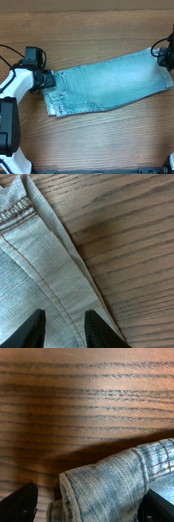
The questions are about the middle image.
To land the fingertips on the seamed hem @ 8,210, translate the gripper 1.7 inches left, 2.2 inches up and 2.1 inches forward.
